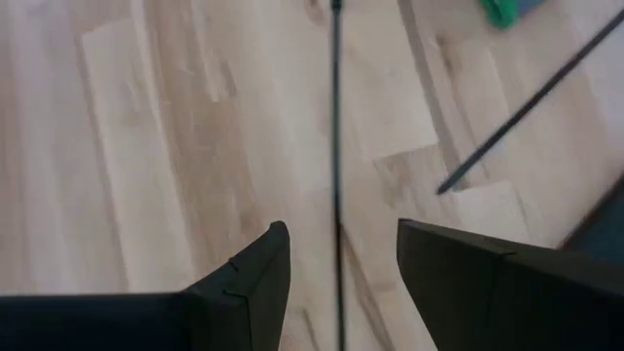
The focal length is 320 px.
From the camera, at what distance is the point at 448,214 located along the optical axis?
0.186 meters

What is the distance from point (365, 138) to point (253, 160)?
0.073m

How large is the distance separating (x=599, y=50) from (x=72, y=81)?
34.7 centimetres

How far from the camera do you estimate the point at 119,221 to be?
219 millimetres

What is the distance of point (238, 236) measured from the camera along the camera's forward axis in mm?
205

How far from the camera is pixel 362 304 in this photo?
19.1 cm

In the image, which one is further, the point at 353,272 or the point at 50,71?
the point at 50,71

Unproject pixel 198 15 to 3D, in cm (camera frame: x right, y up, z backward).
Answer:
(-8.0, 11.4, -21.9)

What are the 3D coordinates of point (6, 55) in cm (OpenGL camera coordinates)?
(-23.6, 9.4, -24.1)

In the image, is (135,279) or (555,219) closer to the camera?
(555,219)

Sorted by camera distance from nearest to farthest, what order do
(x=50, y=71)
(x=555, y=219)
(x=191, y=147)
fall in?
1. (x=555, y=219)
2. (x=191, y=147)
3. (x=50, y=71)

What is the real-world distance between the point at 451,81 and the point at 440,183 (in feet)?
0.207

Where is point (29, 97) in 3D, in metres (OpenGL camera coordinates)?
(-0.215, 0.060, -0.236)

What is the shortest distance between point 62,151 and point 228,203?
0.443 ft

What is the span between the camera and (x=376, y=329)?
0.188 m

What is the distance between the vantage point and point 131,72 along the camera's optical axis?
0.737ft

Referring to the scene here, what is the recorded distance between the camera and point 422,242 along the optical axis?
0.279 feet

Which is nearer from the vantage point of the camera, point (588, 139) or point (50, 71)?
point (588, 139)

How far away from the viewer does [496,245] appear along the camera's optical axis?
0.215 ft

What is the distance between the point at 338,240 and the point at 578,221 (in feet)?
0.445

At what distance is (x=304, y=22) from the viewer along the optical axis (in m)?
0.207

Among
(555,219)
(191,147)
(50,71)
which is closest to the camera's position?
(555,219)

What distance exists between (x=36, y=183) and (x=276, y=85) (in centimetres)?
19.4
